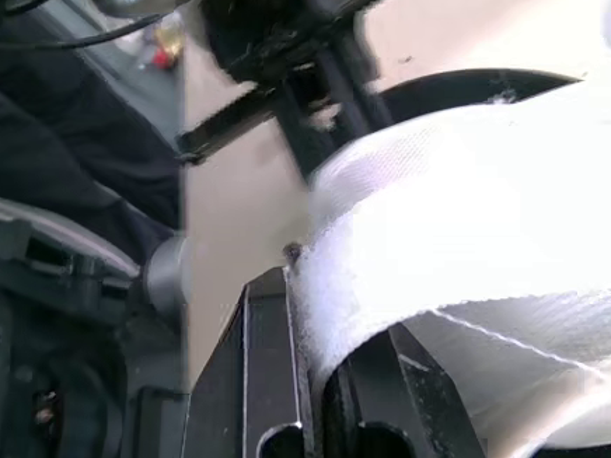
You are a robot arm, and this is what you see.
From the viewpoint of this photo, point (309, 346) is 7.1 cm away.
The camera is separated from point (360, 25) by 16.4 cm.
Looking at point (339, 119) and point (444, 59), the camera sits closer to point (339, 119).
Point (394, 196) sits 7.5 cm from the camera.
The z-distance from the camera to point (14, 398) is 26.2 cm.
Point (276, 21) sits 15.3 cm from the camera.
